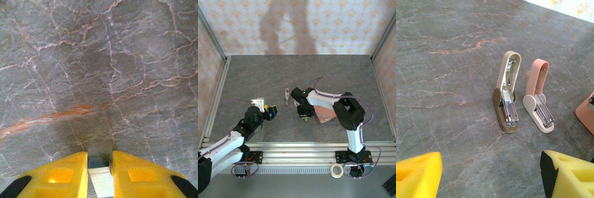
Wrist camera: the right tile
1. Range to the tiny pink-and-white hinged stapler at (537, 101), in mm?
Approx. 258 mm
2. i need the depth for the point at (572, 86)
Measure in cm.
Approx. 36.2 cm
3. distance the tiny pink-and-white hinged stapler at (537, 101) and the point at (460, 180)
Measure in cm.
Approx. 15.8 cm
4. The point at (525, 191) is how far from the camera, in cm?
Approx. 19.2 cm
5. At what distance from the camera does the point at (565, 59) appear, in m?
Approx. 0.425 m
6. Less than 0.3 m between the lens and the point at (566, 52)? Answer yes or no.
No
